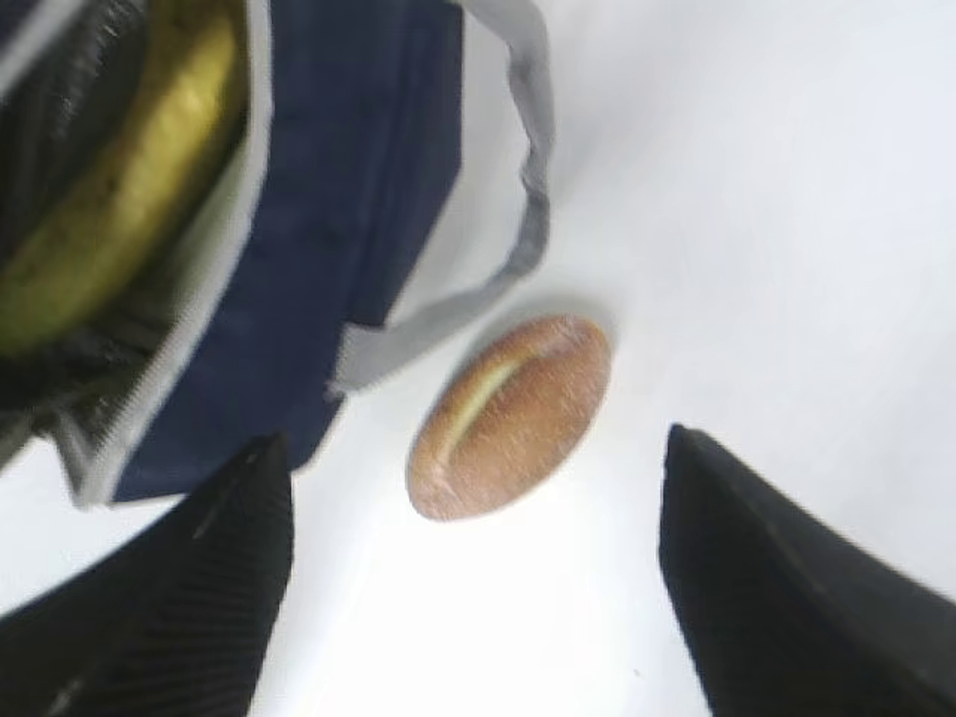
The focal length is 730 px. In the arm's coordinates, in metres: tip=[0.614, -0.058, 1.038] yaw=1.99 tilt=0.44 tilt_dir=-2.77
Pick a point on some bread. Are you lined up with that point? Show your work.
Bread: at (514, 404)
Going straight down, the gripper lands at: (455, 398)
Error right in the picture ≈ 0.026 m
Error up in the picture ≈ -0.002 m
Picture right, in the arm's axes = (cos(yaw), sin(yaw)) = (cos(1.99), sin(1.99)) = (-0.407, 0.913)
Picture up, in the arm's axes = (-sin(yaw), cos(yaw)) = (-0.913, -0.407)
Move = error right × picture right + error up × picture up = 0.026 × (-0.407, 0.913) + (-0.002) × (-0.913, -0.407) = (-0.009, 0.025) m
Goal = tip + move = (0.614, -0.058) + (-0.009, 0.025) = (0.605, -0.033) m
Length of the move = √((-0.009)² + 0.025²) = 0.027 m
Lined up (within 0.02 m)? 0.027 ≥ 0.02, so no
